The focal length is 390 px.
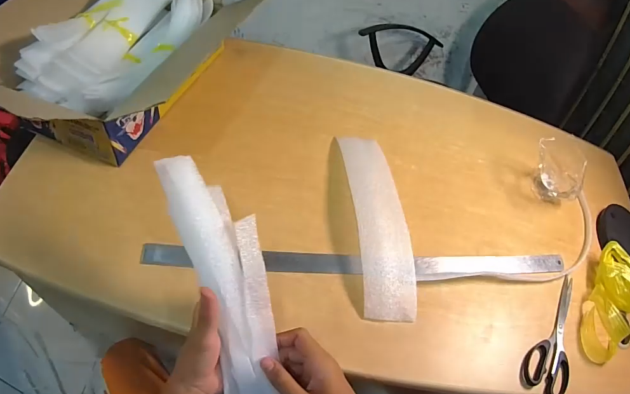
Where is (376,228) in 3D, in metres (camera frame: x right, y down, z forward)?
(0.079, 0.040, 0.495)

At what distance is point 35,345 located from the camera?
39.83 inches

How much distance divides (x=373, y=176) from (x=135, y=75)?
39.8 cm

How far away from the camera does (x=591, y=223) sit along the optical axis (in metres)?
0.62

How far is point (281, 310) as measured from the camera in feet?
1.44

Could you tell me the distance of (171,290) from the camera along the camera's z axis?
432mm

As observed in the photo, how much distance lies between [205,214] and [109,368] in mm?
475

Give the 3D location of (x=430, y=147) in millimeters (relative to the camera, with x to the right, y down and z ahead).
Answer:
(202, -84, 654)

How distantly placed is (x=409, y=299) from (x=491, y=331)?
0.14m

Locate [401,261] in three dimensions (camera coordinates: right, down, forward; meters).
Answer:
(0.109, 0.079, 0.475)

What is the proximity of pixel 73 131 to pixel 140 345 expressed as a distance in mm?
403

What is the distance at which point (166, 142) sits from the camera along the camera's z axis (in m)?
0.57

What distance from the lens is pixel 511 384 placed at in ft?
1.40

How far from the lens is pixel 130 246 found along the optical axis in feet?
1.49

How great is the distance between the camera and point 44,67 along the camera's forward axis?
18.31 inches

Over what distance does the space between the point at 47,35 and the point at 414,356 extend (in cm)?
66.8

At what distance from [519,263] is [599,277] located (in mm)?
182

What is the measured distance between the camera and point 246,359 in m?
0.35
